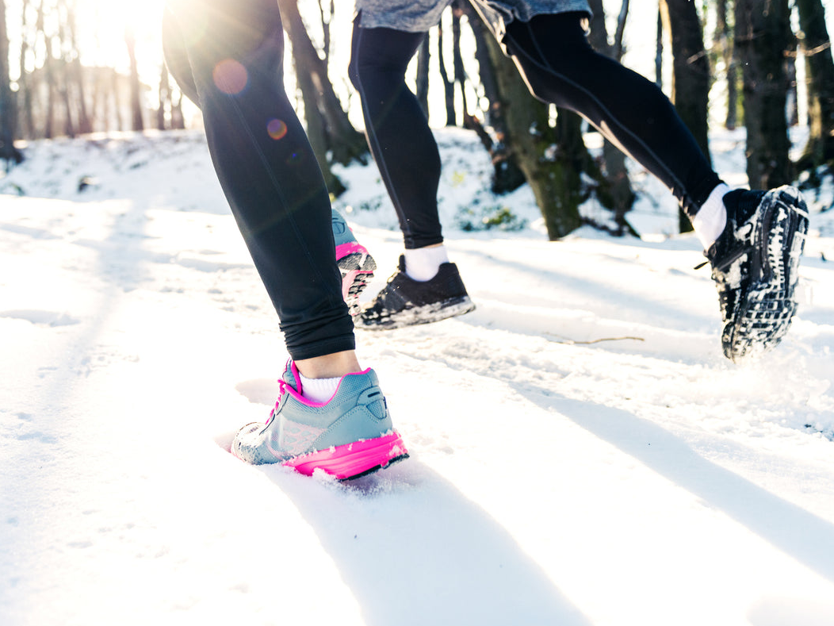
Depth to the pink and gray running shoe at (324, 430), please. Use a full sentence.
The image puts the pink and gray running shoe at (324, 430) at a depth of 39.8 inches.
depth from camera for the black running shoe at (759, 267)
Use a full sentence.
The range from the camera to the black running shoe at (759, 267) is 50.6 inches.
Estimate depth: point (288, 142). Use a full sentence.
From the lens, point (288, 142) is about 41.6 inches away.
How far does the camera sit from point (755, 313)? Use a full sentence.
Point (755, 313) appears at a camera distance of 50.9 inches.
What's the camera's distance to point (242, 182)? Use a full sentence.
Point (242, 182) sits 41.3 inches from the camera.
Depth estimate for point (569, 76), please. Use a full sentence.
Relative to the camera, point (569, 76) sits at a depth of 58.2 inches.
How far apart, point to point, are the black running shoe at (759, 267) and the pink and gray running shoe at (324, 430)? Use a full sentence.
Going straight from the black running shoe at (759, 267) to the pink and gray running shoe at (324, 430) covers 31.0 inches.
